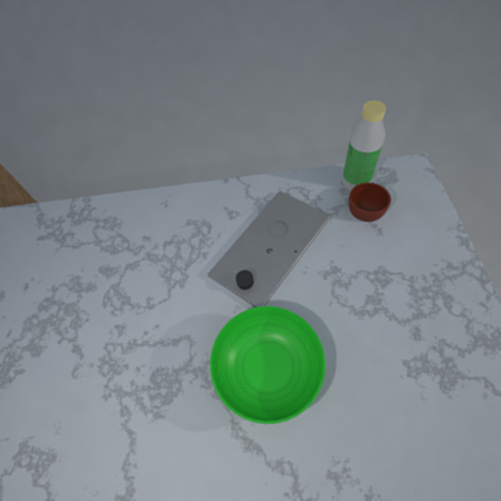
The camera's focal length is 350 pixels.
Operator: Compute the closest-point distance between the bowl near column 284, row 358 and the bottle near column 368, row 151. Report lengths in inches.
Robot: 10.2
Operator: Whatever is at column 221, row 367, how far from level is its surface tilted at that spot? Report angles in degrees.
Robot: 53
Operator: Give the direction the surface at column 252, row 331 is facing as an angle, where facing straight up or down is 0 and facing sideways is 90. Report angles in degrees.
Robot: 39
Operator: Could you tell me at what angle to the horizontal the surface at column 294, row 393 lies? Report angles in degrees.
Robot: 37
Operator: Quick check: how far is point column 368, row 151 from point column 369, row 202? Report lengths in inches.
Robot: 3.6
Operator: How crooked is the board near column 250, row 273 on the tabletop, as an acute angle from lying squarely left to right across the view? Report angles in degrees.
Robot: 54
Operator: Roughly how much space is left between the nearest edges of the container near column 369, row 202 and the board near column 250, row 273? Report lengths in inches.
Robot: 1.3
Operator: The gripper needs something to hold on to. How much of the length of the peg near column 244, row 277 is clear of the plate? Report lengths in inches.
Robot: 0.5
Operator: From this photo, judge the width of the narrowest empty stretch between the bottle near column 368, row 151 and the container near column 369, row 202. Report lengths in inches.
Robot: 0.2
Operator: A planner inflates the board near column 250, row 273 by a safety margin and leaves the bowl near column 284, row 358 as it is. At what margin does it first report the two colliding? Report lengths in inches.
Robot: 0.9
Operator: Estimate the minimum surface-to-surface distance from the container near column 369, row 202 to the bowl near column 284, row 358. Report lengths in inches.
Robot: 8.0
